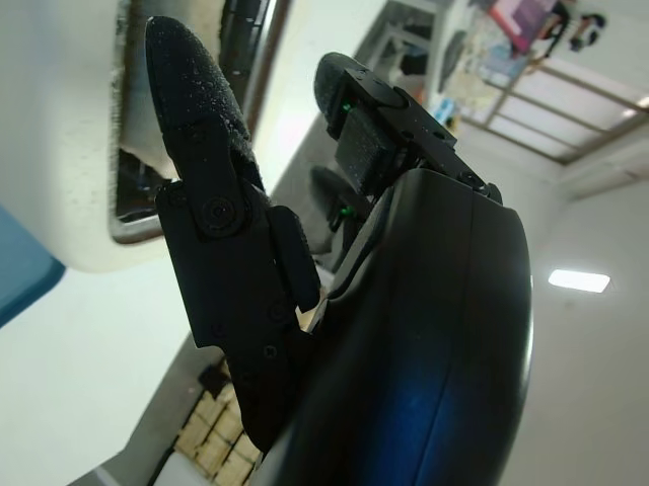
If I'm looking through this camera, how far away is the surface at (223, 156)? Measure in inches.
Around 2.8in.
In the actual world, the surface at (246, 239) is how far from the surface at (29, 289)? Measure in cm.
Somewhere around 33.8cm.
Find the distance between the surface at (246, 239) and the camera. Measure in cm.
7.1cm, roughly.
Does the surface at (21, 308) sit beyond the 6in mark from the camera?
yes
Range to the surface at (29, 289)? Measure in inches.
The depth is 11.2in.
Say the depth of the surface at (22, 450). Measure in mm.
About 392mm.
